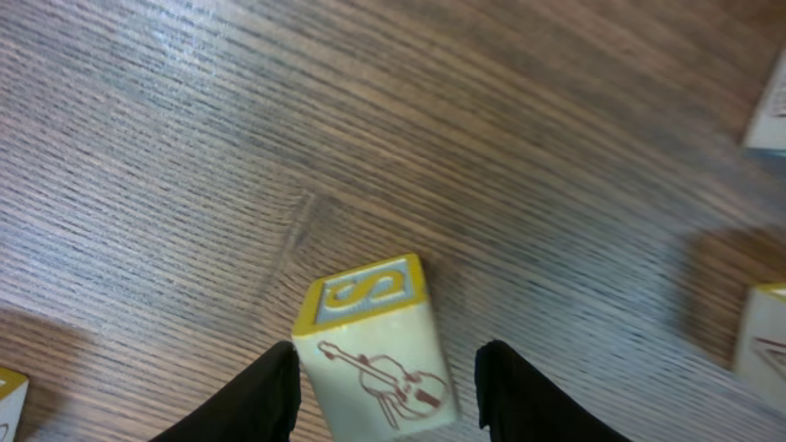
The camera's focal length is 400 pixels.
### You're looking through the wrist camera. How would you move to aim straight at the cube at pixel column 364, row 330?
5 millimeters to the left, 17 millimeters up

